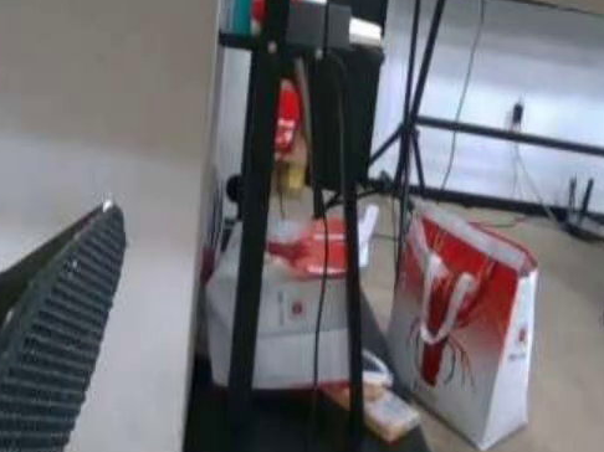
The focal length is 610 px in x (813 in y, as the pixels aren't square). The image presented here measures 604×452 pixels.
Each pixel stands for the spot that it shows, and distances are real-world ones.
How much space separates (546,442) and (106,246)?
1359mm

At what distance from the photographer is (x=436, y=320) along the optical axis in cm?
128.8

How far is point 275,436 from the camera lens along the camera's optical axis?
103.6cm

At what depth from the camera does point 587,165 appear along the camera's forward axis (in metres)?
3.020

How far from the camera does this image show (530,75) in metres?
2.913

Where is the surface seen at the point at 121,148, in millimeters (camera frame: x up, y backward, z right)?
(76, -794, -236)

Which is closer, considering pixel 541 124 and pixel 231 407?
pixel 231 407

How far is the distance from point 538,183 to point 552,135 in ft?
0.627

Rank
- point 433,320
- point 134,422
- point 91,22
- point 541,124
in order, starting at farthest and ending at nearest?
1. point 541,124
2. point 433,320
3. point 134,422
4. point 91,22

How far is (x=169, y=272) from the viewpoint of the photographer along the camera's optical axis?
0.837 m

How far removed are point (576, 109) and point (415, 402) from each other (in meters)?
2.103

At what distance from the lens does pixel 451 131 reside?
276.8 cm

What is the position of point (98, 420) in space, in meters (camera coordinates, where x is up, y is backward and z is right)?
(-0.203, -0.872, -0.283)

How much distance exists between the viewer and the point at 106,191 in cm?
80.3

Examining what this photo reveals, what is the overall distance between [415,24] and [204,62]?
74.91 inches

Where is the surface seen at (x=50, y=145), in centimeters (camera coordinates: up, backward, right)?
(7.8, -78.4, -32.5)

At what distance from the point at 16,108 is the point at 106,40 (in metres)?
0.132

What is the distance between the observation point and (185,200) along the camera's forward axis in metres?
0.818

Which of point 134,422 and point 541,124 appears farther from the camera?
point 541,124

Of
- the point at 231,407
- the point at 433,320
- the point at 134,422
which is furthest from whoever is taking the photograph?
the point at 433,320

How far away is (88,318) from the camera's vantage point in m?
0.107

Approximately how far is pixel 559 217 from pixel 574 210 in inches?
3.48
